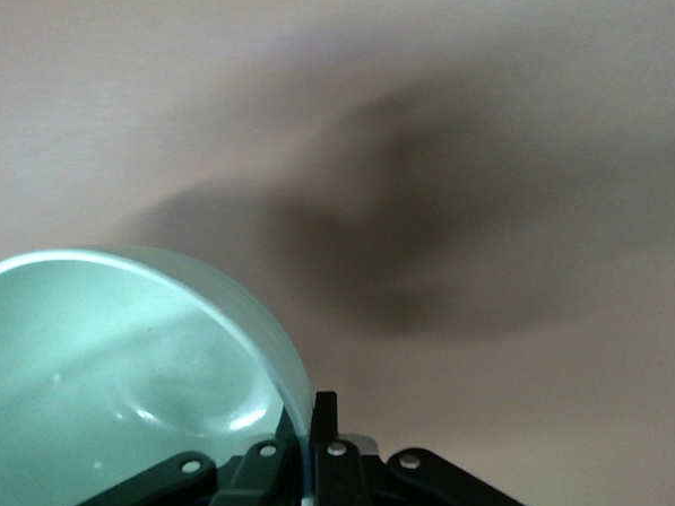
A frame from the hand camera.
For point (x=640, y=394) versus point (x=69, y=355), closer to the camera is point (x=69, y=355).
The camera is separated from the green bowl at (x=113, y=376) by 202 mm.
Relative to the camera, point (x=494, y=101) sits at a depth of 176 mm.
